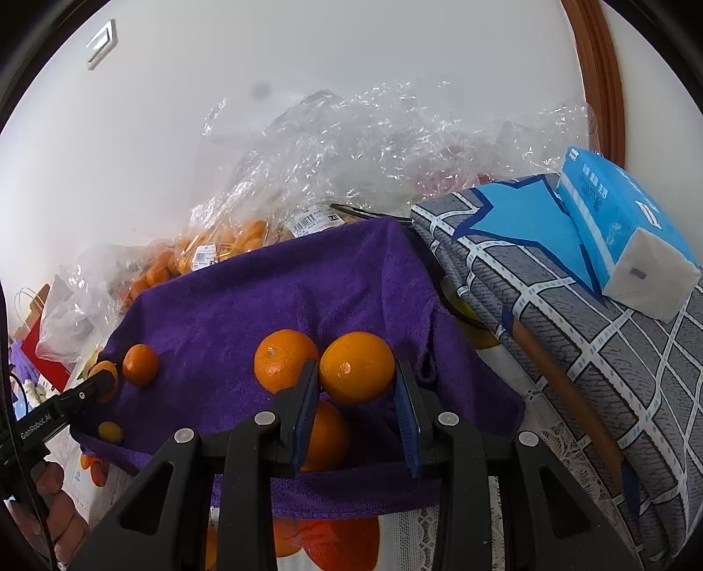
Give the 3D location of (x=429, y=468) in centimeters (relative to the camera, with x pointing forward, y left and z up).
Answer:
(6.4, -2.1, -4.8)

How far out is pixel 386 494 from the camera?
0.294 feet

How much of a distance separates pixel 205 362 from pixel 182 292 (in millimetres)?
115

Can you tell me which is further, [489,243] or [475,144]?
[475,144]

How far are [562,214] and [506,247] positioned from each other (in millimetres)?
109

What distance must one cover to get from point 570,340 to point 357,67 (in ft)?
1.231

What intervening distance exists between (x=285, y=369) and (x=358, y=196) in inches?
7.98

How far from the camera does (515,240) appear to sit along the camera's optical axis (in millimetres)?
154

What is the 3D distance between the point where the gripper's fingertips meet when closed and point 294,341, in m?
0.044

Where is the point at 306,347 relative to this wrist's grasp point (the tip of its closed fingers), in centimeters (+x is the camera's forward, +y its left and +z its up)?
(2.2, 2.9, 0.9)

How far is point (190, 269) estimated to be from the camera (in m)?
0.331

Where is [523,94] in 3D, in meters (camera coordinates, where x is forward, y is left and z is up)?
(0.256, -0.248, 0.304)

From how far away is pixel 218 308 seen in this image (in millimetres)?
253

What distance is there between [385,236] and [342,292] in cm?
5.9

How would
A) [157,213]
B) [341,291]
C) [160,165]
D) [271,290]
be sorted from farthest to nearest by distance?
[157,213], [160,165], [271,290], [341,291]

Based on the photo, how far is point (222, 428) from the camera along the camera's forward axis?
0.149 meters

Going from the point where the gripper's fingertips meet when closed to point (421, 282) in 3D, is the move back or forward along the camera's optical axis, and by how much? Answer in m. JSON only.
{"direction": "forward", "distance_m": 0.028}

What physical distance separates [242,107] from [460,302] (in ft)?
1.224

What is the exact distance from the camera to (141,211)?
14.52 inches

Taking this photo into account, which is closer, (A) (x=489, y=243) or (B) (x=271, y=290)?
(A) (x=489, y=243)

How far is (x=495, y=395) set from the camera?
12.2 centimetres

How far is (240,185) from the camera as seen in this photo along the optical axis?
334 millimetres

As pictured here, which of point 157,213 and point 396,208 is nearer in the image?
point 396,208

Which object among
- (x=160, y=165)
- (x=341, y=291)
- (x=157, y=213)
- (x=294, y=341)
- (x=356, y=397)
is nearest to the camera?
(x=356, y=397)

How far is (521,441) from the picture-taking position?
0.204ft

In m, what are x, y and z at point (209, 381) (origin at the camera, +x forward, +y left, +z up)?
(0.182, 0.114, -0.065)

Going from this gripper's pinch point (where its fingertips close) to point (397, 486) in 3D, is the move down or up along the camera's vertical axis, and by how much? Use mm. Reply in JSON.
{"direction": "down", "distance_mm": 39}
